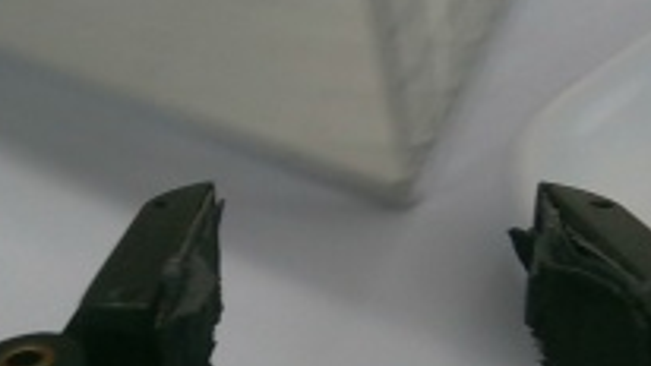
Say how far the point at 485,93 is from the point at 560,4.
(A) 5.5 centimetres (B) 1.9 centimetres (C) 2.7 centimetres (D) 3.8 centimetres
A
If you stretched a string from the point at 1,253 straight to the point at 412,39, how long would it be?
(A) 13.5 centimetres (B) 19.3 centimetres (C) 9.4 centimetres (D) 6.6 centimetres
B
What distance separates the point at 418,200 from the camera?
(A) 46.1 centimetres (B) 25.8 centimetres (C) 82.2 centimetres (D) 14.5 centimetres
B
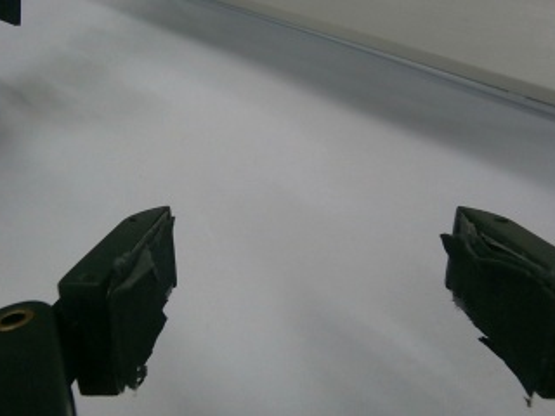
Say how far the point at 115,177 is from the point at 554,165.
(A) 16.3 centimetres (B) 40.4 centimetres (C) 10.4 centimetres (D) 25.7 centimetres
D
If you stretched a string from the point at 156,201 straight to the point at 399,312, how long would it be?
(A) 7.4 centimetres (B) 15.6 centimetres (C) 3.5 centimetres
B
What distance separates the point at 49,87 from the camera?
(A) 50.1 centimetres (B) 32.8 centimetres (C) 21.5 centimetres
B
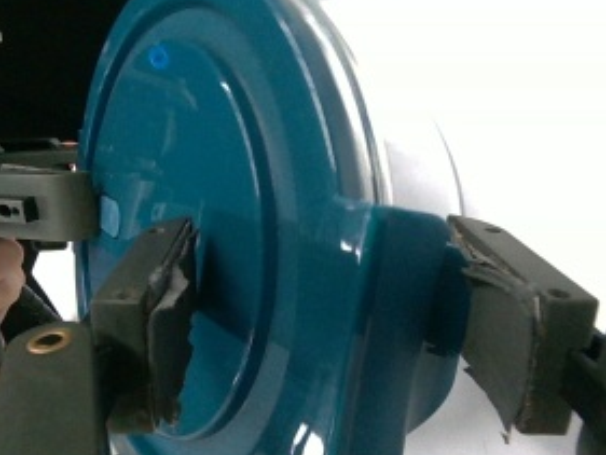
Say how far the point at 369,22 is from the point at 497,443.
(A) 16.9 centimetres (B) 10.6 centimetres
A
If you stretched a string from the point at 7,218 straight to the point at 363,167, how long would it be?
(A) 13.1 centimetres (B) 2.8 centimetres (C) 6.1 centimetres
A
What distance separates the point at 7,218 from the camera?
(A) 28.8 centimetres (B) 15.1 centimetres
B
